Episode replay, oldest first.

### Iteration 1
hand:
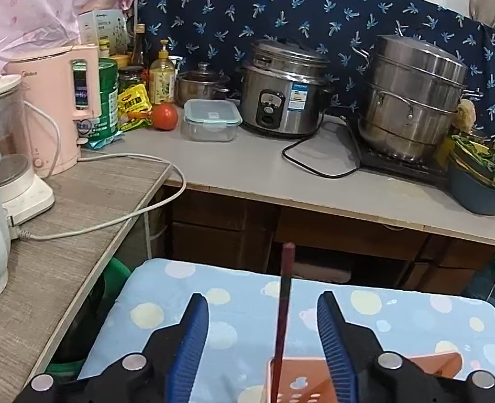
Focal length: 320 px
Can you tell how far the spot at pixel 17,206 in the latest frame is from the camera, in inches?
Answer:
16.8 inches

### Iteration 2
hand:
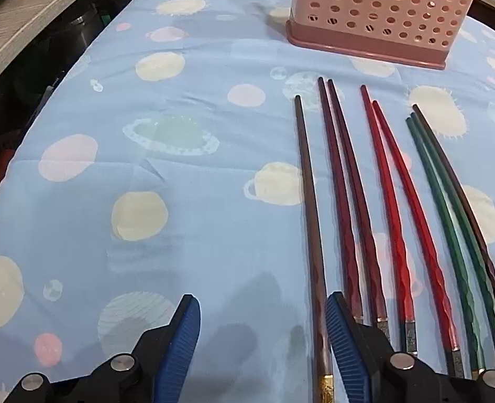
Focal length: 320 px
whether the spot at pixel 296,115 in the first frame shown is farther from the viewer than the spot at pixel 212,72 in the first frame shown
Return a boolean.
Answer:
false
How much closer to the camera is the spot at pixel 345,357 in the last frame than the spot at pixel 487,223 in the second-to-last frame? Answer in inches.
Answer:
23.7 inches
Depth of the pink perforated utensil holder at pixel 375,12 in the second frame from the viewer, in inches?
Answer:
9.9 inches
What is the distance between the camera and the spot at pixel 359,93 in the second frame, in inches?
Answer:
10.0 inches
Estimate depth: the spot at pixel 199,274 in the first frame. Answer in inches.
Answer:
19.6 inches
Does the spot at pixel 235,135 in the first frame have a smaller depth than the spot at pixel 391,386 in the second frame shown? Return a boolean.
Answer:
false
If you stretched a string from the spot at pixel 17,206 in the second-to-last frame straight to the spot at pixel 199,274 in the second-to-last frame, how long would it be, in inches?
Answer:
12.8 inches
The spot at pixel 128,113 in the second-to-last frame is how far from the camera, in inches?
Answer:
33.7 inches
